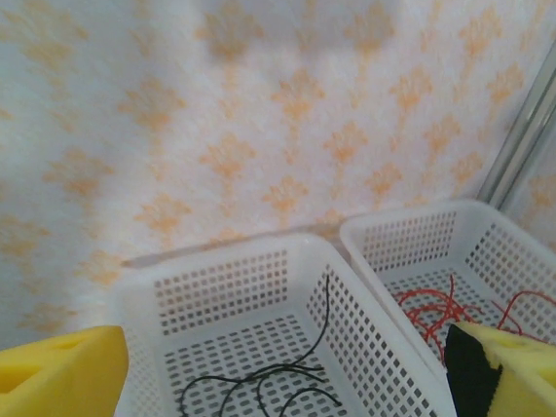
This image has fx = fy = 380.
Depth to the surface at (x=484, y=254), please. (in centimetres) 58.0 centimetres
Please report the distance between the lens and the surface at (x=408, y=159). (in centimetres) 50.3 centimetres
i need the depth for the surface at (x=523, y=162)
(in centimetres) 54.1 centimetres
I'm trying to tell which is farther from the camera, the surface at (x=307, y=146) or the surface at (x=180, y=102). the surface at (x=307, y=146)
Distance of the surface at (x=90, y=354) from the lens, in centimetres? 8.1 centimetres
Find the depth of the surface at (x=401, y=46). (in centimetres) 39.5 centimetres
